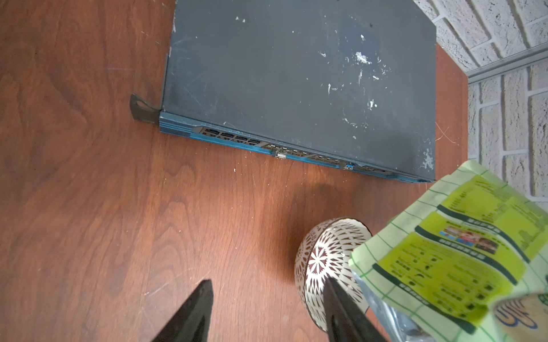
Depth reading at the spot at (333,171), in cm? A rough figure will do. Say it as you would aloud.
twenty-eight centimetres
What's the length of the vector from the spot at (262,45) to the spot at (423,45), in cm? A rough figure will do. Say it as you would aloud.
thirty-four centimetres
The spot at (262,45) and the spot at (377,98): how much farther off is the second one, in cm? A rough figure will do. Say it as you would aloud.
nine centimetres
